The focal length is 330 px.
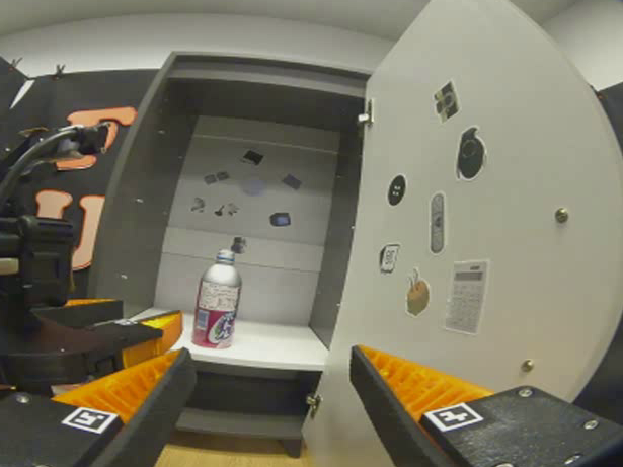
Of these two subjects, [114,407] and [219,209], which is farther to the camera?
[219,209]

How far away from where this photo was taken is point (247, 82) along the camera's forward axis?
0.292 m

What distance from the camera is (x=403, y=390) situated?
0.095m

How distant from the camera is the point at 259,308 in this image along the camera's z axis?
15.88 inches

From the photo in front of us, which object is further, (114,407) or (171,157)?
(171,157)

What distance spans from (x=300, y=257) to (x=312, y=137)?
0.189 metres

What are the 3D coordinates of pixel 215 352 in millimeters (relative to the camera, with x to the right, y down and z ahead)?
(-84, 122, 264)

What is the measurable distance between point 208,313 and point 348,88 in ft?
0.916

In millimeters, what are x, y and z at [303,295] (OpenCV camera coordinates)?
(-9, 91, 413)

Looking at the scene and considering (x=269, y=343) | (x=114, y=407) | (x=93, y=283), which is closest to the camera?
(x=114, y=407)

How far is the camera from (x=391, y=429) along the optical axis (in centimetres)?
8.1

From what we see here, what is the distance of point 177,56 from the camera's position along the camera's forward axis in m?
0.279

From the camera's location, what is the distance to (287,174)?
425 millimetres

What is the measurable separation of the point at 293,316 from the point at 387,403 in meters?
0.328

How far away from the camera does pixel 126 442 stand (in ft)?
0.183

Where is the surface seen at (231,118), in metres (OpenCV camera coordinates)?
(-0.106, -0.180, 0.406)

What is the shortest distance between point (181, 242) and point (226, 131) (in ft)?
0.602

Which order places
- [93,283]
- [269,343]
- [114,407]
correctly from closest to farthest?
[114,407], [93,283], [269,343]

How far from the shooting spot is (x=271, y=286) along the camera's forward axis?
0.408 meters

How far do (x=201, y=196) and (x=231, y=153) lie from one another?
78 millimetres

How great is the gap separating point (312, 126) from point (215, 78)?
0.541ft

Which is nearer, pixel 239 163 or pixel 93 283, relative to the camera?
pixel 93 283

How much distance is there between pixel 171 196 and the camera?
0.380m
